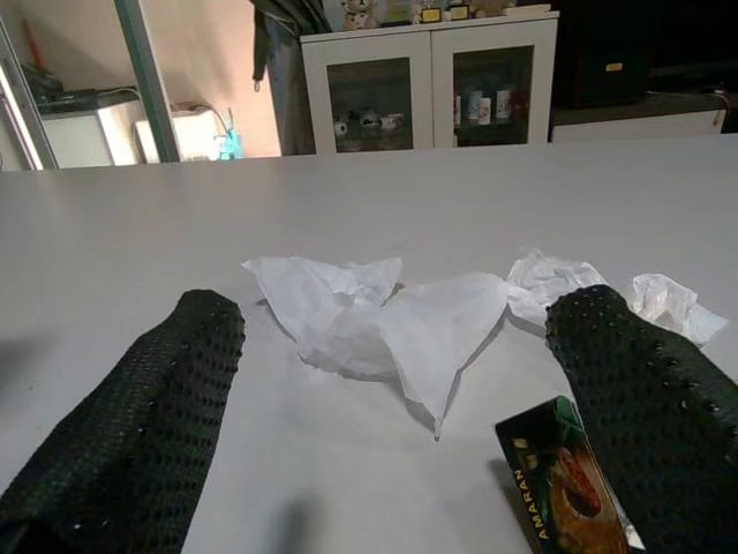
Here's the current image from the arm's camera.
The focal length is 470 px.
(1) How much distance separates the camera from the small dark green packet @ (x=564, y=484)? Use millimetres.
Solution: about 131 mm
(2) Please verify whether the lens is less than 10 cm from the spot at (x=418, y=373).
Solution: no
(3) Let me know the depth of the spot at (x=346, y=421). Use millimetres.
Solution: about 193 mm
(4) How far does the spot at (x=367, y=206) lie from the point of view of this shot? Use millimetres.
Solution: about 435 mm
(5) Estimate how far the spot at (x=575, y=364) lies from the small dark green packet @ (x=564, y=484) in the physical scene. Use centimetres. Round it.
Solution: about 6 cm
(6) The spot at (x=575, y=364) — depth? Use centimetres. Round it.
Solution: about 9 cm
